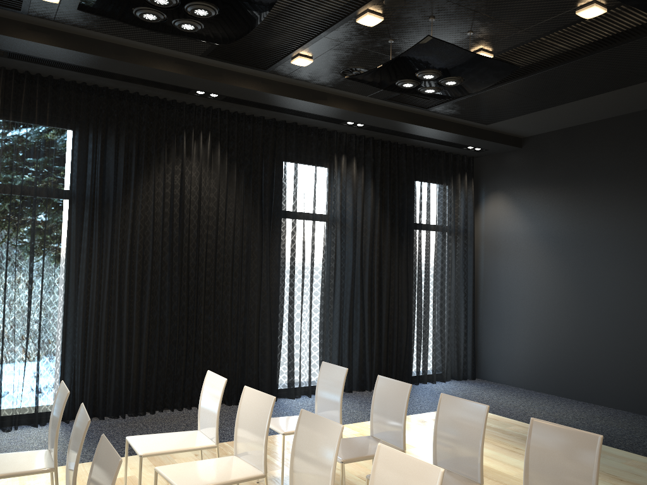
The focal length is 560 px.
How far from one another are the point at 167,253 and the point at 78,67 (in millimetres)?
2082

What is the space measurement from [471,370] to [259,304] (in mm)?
3740

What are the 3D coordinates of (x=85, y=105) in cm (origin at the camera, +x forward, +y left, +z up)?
(578, 245, 141)

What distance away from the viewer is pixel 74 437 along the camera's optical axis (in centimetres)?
276

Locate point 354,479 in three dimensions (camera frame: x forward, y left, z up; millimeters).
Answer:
(4310, -236, -1820)

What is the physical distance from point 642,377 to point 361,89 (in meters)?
4.76

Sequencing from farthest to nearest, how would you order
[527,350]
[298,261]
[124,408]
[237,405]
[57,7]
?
[527,350] → [298,261] → [237,405] → [124,408] → [57,7]

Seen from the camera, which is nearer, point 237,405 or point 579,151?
point 237,405

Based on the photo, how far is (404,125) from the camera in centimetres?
723

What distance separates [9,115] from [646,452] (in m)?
6.81

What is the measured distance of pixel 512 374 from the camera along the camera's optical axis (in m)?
8.25

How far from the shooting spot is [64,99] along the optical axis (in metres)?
5.71

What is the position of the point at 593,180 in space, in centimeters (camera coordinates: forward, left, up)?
(733, -353, 81)

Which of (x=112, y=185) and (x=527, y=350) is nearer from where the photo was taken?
(x=112, y=185)

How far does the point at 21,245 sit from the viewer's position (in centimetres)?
553

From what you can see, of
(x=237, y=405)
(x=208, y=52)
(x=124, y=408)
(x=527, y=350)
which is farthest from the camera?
(x=527, y=350)

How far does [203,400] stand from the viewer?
3.86 m

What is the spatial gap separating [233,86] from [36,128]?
6.50 feet

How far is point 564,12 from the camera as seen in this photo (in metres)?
4.42

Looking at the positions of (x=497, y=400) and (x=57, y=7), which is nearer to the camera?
(x=57, y=7)

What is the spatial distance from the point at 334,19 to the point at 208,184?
2.52 metres

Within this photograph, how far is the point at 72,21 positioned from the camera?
15.7ft

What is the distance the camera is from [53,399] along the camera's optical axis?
5588 millimetres
